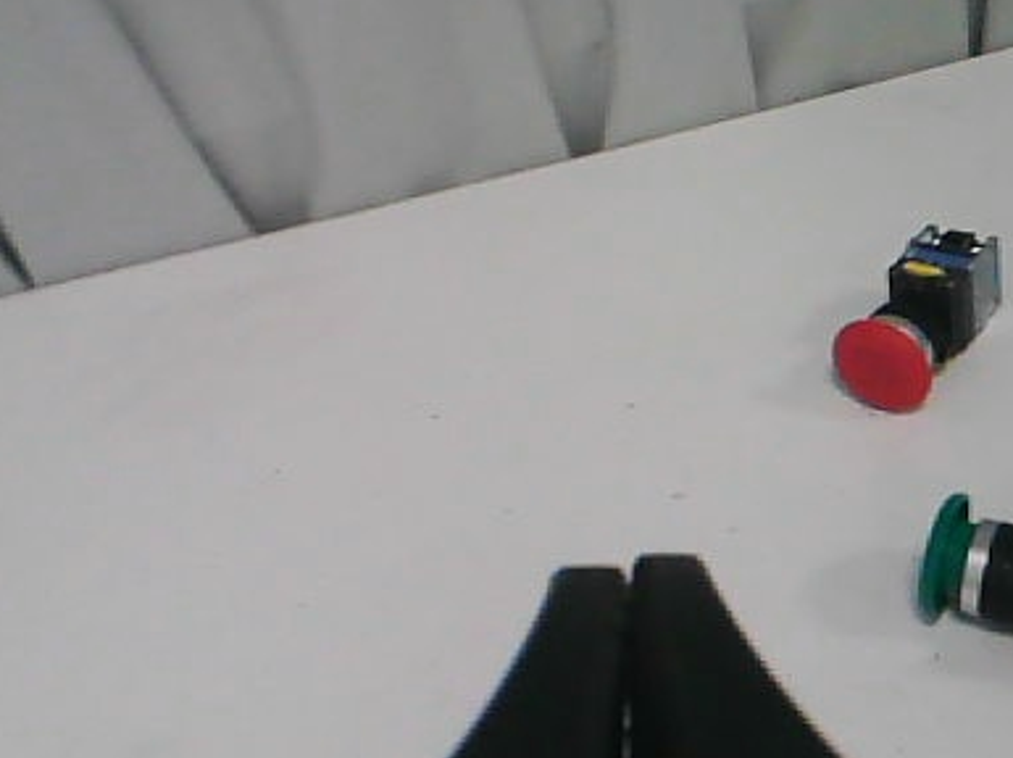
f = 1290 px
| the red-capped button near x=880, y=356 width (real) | 3.7 centimetres |
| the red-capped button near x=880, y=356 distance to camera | 46.4 centimetres |
